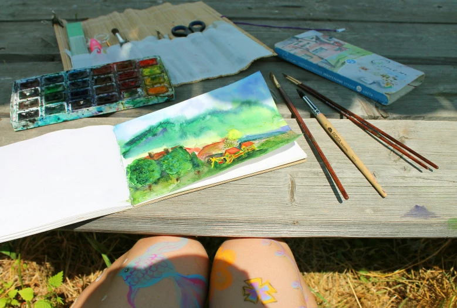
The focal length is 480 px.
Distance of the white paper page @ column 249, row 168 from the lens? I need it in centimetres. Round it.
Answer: That's 53 centimetres.
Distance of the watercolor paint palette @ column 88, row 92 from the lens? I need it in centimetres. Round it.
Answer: That's 62 centimetres.
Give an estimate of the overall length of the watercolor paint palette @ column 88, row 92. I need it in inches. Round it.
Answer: I'd say 8 inches.
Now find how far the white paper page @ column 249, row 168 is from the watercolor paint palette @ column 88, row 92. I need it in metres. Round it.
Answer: Close to 0.24 metres.
